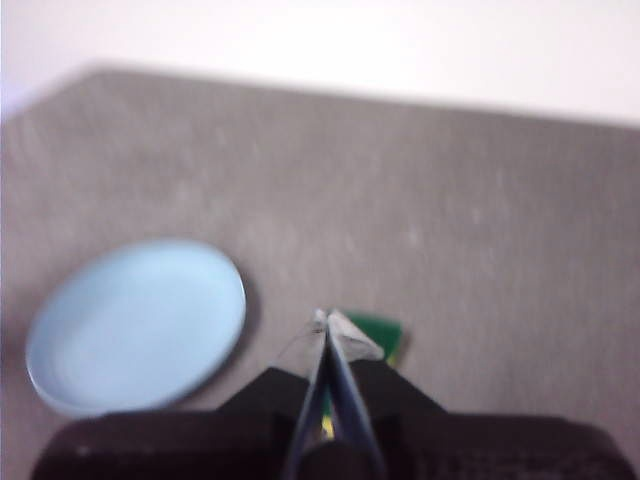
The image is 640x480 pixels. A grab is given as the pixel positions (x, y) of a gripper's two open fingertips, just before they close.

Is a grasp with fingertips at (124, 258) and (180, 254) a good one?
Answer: No

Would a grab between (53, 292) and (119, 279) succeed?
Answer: No

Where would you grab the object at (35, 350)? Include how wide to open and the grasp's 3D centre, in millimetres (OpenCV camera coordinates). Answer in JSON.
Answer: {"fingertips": [[140, 277], [149, 240]], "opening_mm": 57, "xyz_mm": [-204, 22, 504]}

